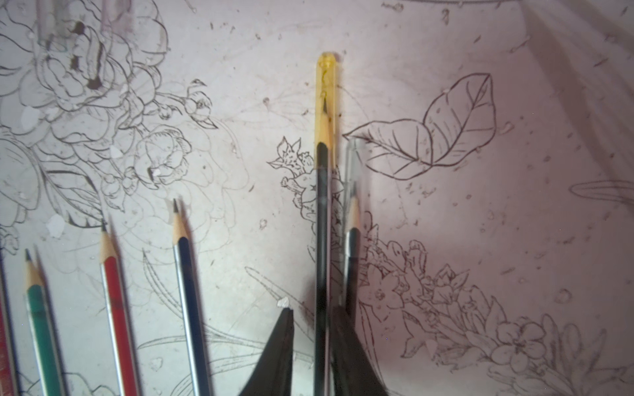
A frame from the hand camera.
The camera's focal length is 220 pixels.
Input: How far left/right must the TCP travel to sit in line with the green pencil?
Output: Lining my fingers up with the green pencil takes a sideways move of 13.9 cm to the left.
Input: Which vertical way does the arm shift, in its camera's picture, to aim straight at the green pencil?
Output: To point straight at the green pencil, the robot's hand shifts in its camera picture down.
